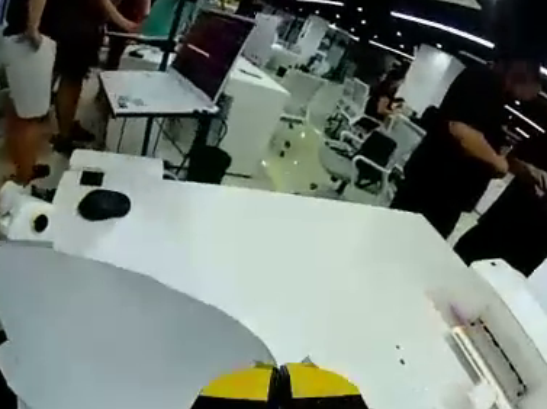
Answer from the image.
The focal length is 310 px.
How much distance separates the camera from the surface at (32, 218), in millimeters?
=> 268 millimeters
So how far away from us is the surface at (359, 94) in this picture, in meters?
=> 3.484 meters
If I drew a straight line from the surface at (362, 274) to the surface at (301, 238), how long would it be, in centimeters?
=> 15.8 centimeters
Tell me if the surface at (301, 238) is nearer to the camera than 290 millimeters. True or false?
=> false
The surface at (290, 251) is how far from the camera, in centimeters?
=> 61.8 centimeters
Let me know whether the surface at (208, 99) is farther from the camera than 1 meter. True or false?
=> false
